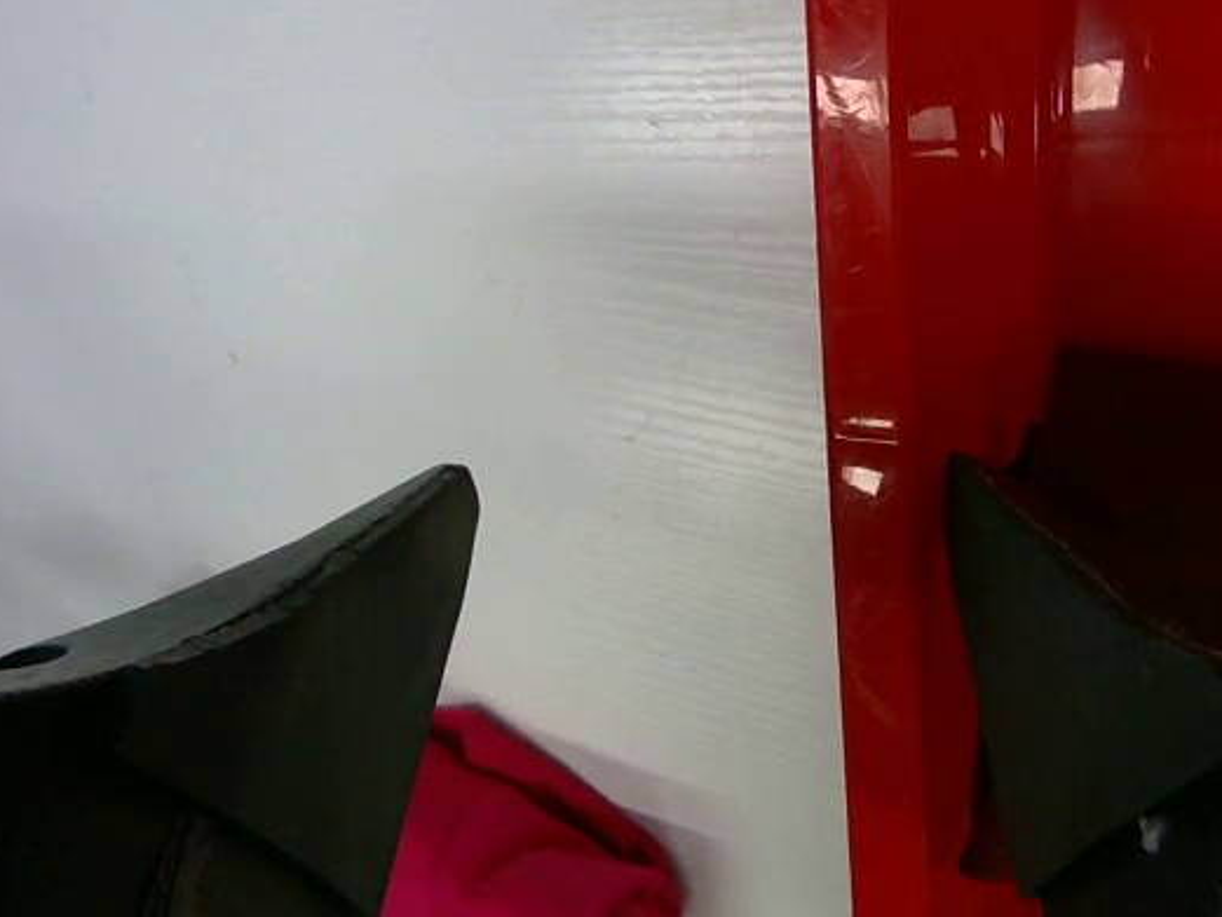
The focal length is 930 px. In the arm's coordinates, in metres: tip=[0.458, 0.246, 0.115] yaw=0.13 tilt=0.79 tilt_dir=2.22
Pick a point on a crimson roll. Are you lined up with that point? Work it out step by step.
Crimson roll: pixel (524, 824)
Where the gripper would land if it went straight down: (868, 377)
Gap right in the image ≈ -0.098 m
Gap up in the image ≈ -0.142 m
Image right, in the arm's axes = (cos(yaw), sin(yaw)) = (cos(0.13), sin(0.13)) = (0.992, 0.130)
Image up, in the arm's axes = (-sin(yaw), cos(yaw)) = (-0.130, 0.992)
Move = gap right × image right + gap up × image up = -0.098 × (0.992, 0.130) + (-0.142) × (-0.130, 0.992) = (-0.079, -0.154) m
Target = tip + move = (0.458, 0.246) + (-0.079, -0.154) = (0.379, 0.092) m
Length of the move = √((-0.079)² + (-0.154)²) = 0.173 m
Lined up (within 0.02 m)? 0.173 ≥ 0.02, so no
